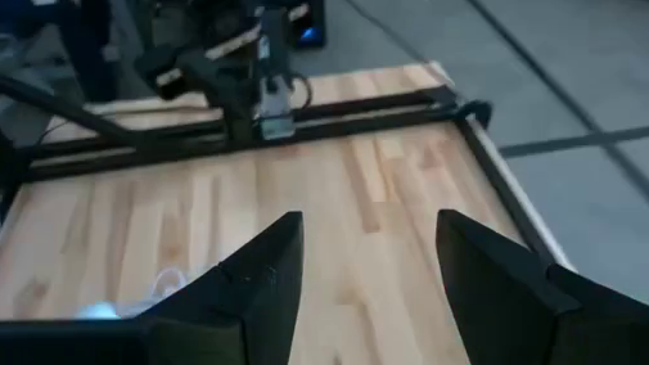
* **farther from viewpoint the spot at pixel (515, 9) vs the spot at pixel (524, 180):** The spot at pixel (515, 9).
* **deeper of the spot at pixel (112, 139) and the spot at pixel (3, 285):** The spot at pixel (112, 139).
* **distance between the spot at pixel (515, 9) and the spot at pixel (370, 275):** 281 cm.
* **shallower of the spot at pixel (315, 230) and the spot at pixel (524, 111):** The spot at pixel (315, 230).
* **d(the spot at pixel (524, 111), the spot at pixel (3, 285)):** 209 cm.
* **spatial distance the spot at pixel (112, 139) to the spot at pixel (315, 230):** 34 cm.
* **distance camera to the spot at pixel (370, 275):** 54 cm.
